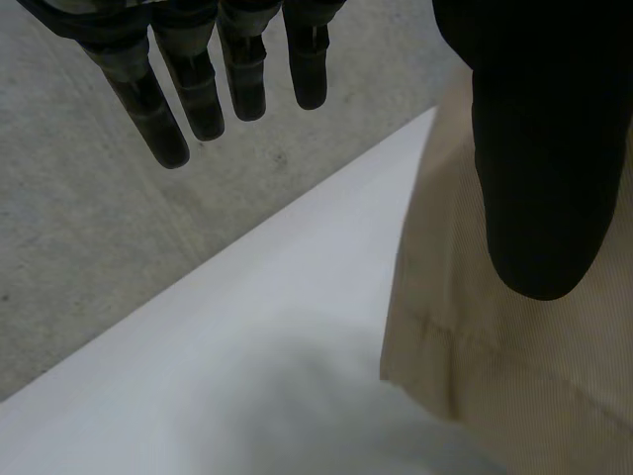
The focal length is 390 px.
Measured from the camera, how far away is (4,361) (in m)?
0.450

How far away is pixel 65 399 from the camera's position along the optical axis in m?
0.368

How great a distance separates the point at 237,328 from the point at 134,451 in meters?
0.120

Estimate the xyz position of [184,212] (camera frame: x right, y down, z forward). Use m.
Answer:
(-0.196, -0.042, 0.572)

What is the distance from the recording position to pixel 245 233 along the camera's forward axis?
631 mm

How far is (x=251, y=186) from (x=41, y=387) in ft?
1.259

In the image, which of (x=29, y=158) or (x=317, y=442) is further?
(x=29, y=158)

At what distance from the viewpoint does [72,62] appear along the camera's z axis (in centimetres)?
48.5

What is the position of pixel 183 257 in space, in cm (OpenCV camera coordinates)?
(-19.8, 2.5, 57.2)

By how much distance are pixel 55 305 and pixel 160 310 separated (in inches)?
5.22

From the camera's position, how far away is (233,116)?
2.012 ft

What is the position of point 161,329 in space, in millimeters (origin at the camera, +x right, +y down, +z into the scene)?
(-169, 96, 419)

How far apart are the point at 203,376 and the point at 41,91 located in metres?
0.413

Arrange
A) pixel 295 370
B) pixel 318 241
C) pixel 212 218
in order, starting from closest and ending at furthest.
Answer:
1. pixel 295 370
2. pixel 318 241
3. pixel 212 218

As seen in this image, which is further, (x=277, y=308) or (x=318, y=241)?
(x=318, y=241)

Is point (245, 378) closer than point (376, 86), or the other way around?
point (245, 378)

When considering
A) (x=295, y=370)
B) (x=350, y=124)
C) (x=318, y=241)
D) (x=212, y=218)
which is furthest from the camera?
(x=350, y=124)

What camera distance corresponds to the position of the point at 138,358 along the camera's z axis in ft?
1.238

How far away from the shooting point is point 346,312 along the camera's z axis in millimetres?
300

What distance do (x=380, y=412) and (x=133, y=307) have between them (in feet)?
1.379

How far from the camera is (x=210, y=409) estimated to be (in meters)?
0.267

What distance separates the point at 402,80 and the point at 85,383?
2.613 ft

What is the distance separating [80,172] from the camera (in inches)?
19.41
